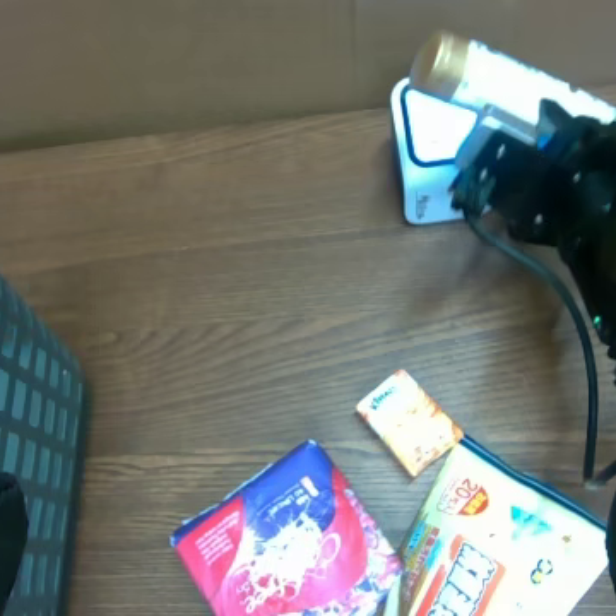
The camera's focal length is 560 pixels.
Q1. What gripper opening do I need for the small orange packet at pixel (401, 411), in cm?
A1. 5.2 cm

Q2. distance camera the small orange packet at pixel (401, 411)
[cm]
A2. 45.9 cm

